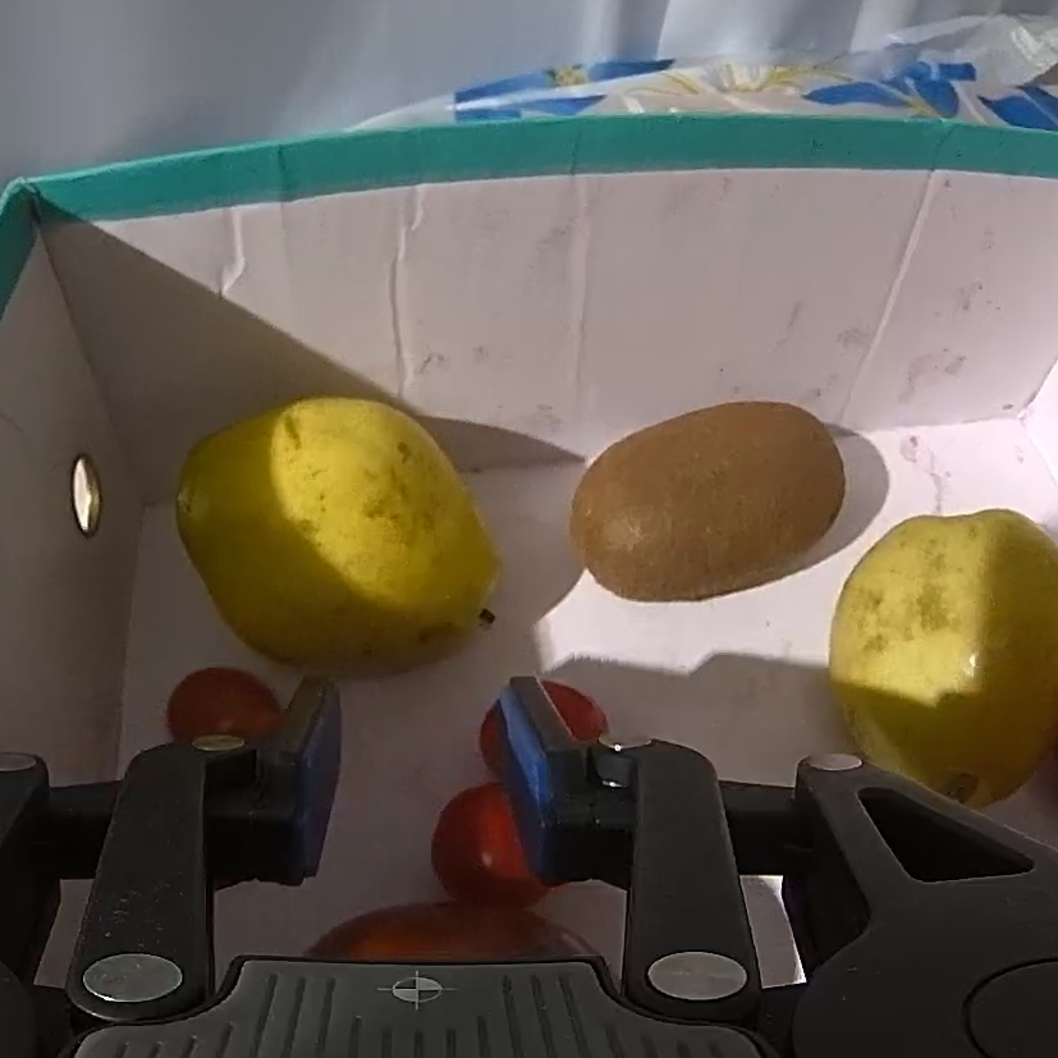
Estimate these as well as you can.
### With pixel columns counted from the left edge, is the centre column minus the kiwi's column positive or negative?
Negative

### Ignoring the half of the frame that the kiwi is in, which half remains to look at, left or right?
Left

